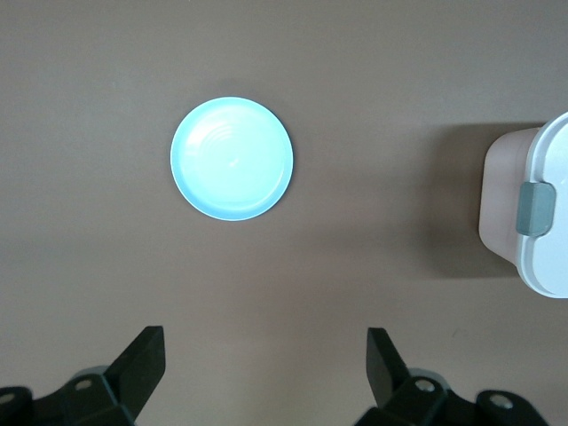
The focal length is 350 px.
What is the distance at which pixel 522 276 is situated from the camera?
1.438 ft

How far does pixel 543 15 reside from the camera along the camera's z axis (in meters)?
0.513

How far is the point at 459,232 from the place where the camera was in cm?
57.3

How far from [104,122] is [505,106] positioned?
2.044ft

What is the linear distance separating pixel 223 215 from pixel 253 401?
349 millimetres

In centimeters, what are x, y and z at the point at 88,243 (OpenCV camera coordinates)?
(-32.3, 4.4, 55.6)

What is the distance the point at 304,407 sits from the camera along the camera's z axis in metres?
0.627

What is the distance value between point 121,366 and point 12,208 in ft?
1.876

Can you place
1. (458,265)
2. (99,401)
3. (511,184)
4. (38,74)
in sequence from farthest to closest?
(458,265) > (38,74) > (511,184) > (99,401)

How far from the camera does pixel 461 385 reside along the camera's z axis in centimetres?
63.0

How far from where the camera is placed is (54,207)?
54.2cm

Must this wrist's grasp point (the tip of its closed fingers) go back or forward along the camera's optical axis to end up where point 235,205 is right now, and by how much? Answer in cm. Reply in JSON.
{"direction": "forward", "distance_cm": 38.1}

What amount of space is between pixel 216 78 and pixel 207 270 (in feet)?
0.993

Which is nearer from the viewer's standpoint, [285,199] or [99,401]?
[99,401]

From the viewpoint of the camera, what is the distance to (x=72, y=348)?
23.19 inches

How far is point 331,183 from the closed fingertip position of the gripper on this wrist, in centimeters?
41.1

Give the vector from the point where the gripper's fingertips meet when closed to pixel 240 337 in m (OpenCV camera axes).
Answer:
(-0.069, 0.148, 0.432)

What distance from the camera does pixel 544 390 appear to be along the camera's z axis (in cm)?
63.7

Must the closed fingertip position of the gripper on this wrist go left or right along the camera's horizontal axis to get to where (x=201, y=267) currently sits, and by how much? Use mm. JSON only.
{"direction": "left", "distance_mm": 132}

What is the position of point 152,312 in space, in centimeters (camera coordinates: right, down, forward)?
(-22.9, 16.3, 58.2)

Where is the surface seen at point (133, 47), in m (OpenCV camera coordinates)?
(-0.226, -0.250, 0.503)

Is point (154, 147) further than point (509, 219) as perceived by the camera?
Yes

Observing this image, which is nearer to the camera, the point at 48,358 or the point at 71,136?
the point at 71,136

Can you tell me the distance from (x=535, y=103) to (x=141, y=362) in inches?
25.53

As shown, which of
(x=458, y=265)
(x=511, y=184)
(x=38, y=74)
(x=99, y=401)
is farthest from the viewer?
(x=458, y=265)

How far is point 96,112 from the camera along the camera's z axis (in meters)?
0.518

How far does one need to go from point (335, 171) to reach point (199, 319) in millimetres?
338
